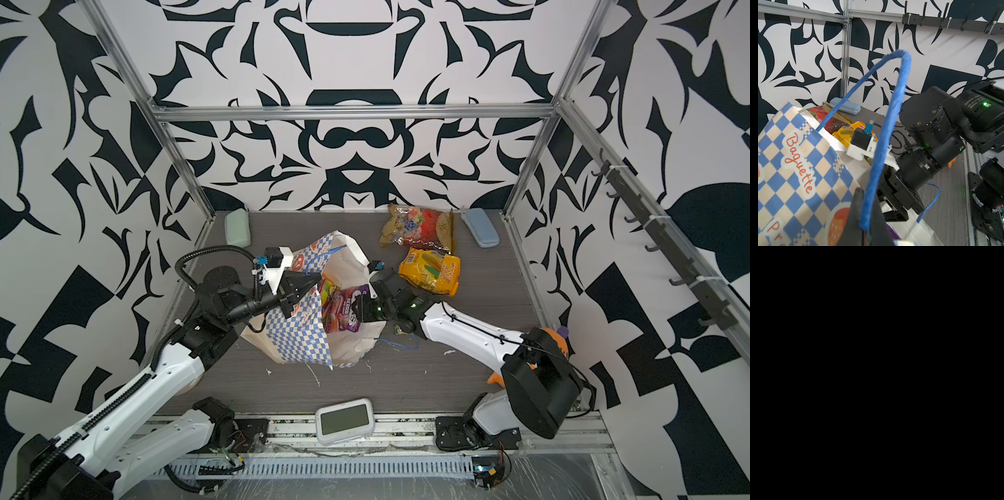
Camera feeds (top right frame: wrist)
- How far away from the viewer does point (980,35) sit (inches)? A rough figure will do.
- Its depth is about 22in.
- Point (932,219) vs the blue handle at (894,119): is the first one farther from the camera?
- Yep
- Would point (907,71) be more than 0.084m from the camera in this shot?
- Nope
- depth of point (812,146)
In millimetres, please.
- Depth: 135mm.
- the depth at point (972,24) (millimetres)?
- Point (972,24) sits about 530mm away.
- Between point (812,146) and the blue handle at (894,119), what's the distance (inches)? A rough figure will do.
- I'd say 4in.
